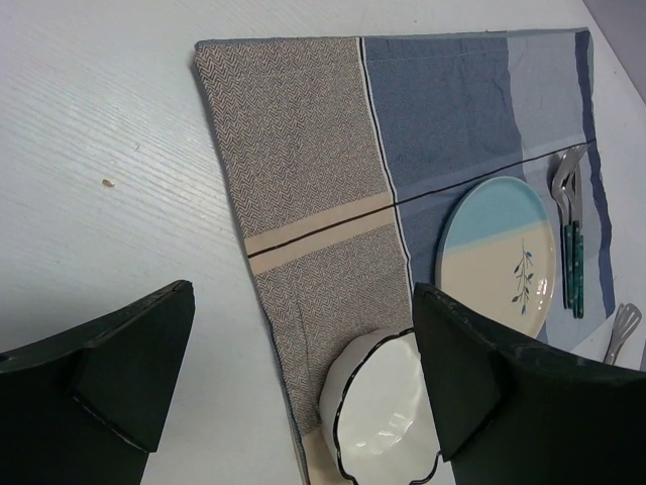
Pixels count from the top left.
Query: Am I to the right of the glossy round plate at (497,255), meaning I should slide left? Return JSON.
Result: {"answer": false}
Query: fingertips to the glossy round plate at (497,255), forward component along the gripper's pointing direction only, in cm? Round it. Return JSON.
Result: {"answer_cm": 19}
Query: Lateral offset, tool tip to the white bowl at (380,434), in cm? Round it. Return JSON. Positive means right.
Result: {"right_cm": 6}
